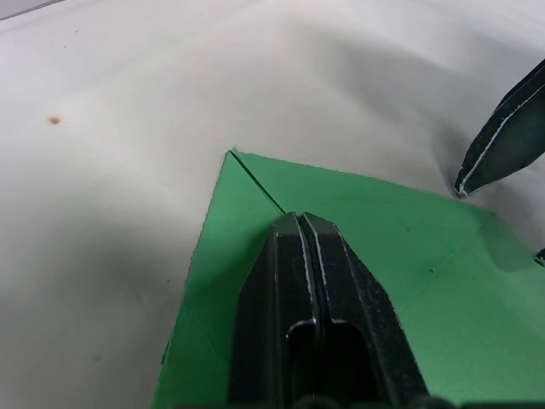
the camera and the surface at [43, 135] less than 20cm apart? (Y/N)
Y
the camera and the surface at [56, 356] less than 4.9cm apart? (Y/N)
N
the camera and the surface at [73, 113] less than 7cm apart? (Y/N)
N
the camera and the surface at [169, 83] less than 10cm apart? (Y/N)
N
